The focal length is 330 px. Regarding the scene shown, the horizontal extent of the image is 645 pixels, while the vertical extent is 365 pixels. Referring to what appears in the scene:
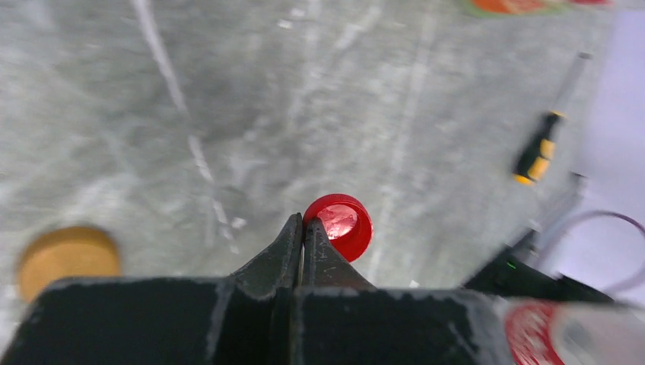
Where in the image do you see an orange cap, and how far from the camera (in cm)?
(67, 258), 15.0 cm

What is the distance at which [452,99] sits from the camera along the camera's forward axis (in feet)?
0.986

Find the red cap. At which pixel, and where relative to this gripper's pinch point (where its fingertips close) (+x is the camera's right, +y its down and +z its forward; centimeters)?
[340, 226], offset (1.5, 0.2, 0.1)

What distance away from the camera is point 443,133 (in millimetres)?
310

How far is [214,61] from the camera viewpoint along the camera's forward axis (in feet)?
0.554

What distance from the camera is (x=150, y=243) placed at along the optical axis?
0.181 metres

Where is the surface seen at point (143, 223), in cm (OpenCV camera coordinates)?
(-9.6, 2.1, 17.5)

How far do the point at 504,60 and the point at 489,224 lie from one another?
0.714ft

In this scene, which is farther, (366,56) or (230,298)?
(366,56)

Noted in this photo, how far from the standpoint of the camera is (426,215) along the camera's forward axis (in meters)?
0.340

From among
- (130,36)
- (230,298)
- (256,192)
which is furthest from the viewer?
(256,192)

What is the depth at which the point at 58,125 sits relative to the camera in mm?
140

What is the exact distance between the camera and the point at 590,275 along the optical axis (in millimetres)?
696

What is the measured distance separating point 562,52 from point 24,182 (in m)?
0.525

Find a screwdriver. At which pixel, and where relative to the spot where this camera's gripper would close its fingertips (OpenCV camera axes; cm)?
[538,148], offset (28.2, -6.3, 26.4)

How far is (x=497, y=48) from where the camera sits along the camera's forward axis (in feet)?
1.038

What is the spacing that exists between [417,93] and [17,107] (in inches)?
9.80

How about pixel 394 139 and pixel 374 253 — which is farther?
pixel 374 253

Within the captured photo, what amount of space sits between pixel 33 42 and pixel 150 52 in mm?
42

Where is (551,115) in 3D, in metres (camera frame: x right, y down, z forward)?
(0.300, -0.091, 0.425)
